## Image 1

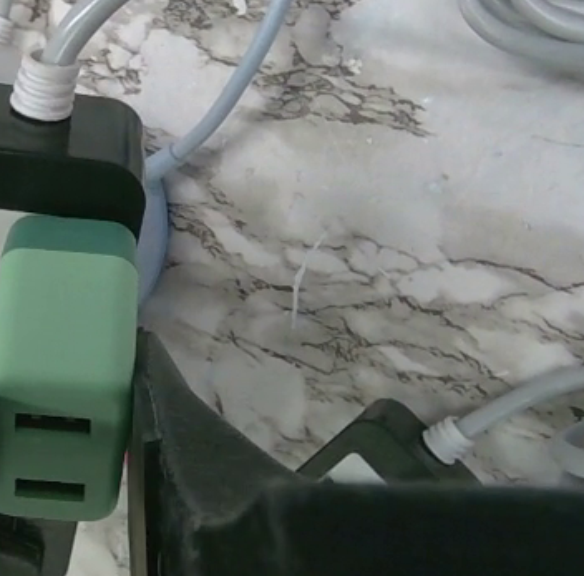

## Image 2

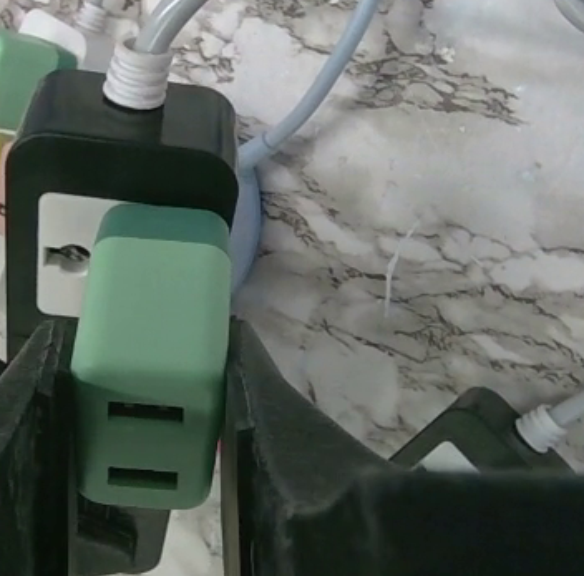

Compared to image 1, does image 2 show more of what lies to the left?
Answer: yes
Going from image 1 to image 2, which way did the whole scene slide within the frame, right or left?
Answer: right
